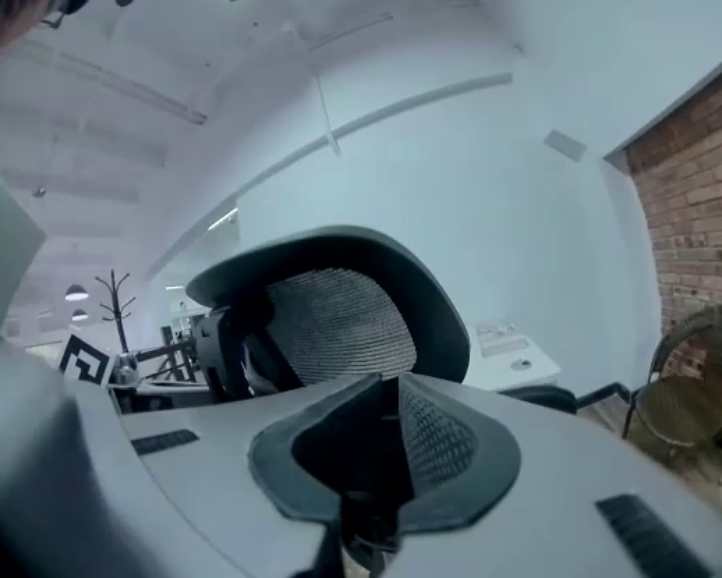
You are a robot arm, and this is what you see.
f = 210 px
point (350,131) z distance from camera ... 46.9 inches
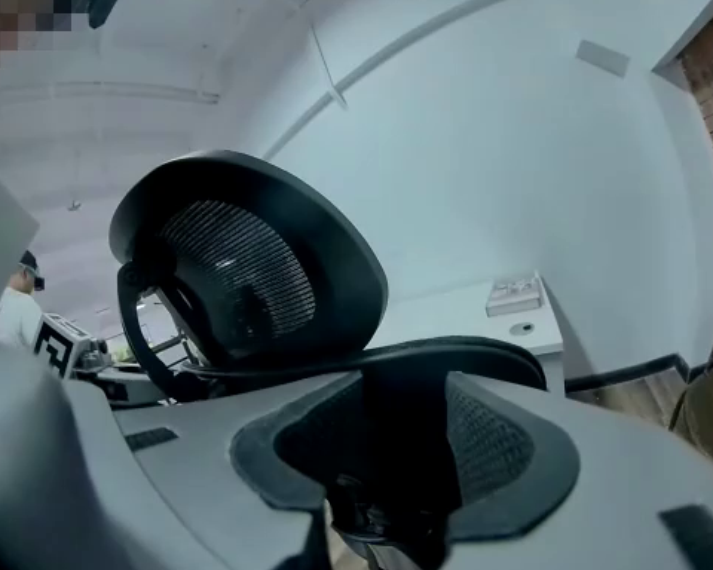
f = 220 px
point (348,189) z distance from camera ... 52.4 inches
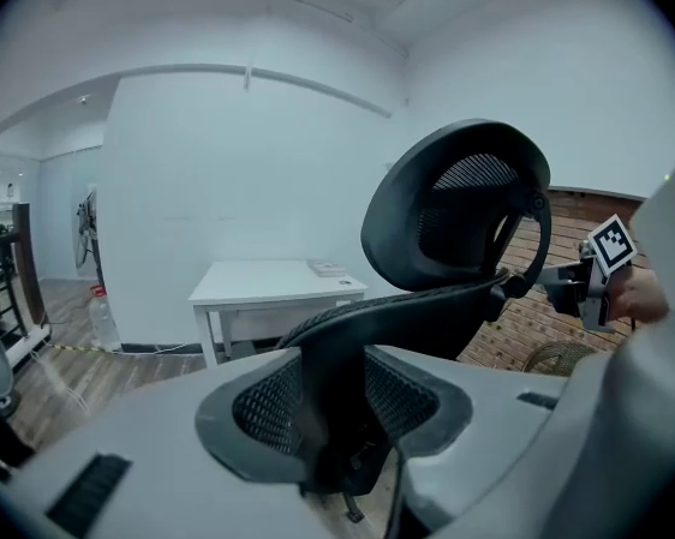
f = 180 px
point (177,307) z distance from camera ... 41.7 inches
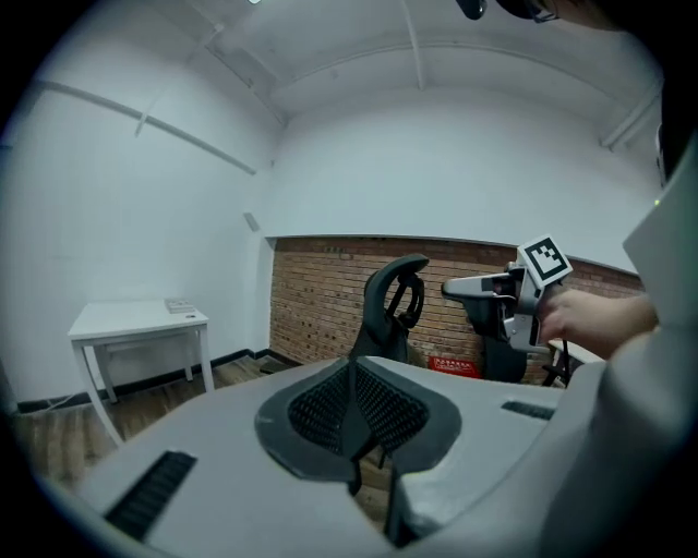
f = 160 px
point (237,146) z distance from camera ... 48.5 inches
